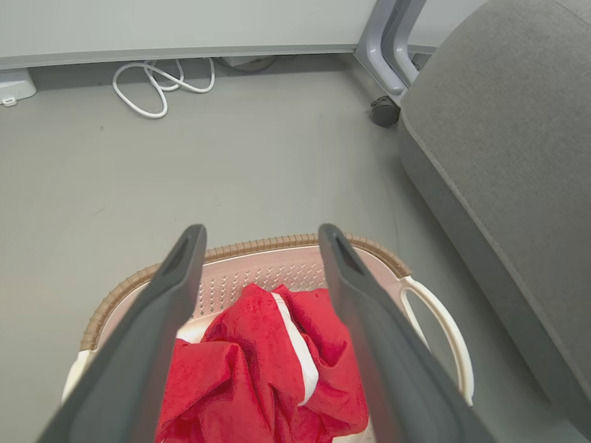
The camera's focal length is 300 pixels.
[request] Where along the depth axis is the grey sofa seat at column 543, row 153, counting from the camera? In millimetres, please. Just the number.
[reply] 325
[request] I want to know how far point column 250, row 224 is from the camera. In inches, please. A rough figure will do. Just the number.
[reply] 18
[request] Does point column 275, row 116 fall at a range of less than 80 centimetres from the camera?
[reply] Yep
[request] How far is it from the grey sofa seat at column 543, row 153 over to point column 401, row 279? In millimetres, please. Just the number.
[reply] 206
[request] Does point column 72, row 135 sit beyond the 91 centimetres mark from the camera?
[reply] Nope
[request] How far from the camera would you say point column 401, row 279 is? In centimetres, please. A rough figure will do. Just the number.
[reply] 30
